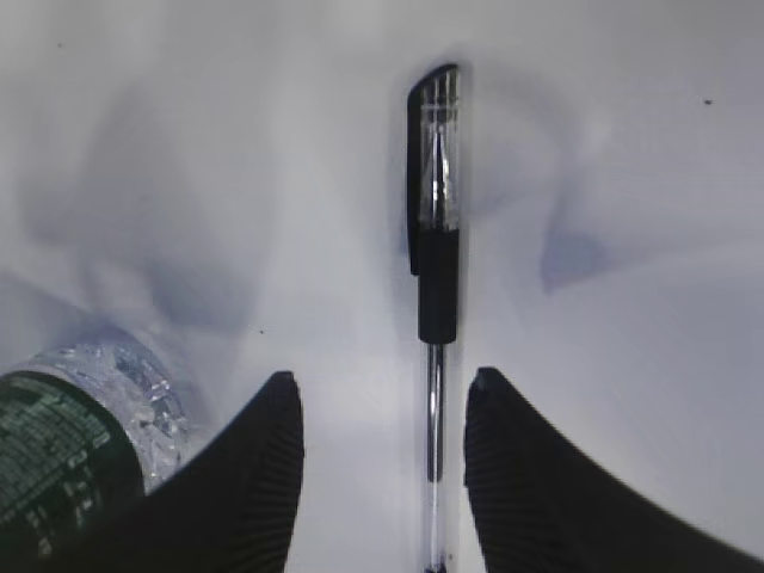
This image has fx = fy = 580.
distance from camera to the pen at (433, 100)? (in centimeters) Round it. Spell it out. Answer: Fourteen centimetres.
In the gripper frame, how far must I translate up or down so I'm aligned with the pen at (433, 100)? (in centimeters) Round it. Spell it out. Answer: Up by five centimetres.
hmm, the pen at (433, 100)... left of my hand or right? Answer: Right.
